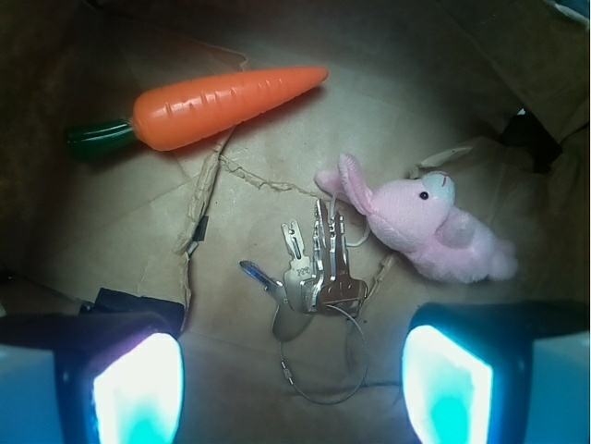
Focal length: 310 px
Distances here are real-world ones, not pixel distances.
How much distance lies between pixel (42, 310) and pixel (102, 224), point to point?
Around 0.06 m.
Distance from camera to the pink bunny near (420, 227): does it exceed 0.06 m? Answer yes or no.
Yes.
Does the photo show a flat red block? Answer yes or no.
No.
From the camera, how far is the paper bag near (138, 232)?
Around 0.16 m.
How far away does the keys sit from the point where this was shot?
Around 0.17 m.
